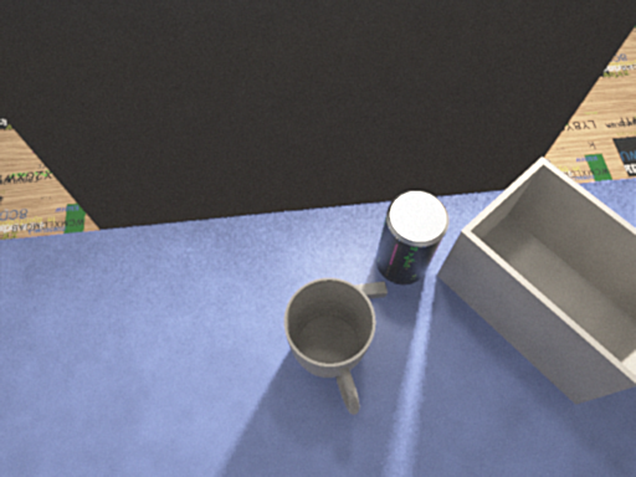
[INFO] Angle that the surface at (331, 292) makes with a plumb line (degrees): 3
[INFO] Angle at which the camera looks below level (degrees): 64
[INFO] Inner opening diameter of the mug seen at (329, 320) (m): 0.085
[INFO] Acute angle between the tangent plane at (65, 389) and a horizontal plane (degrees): 0
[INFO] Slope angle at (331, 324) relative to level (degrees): 1
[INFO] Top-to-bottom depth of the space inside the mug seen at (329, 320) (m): 0.101
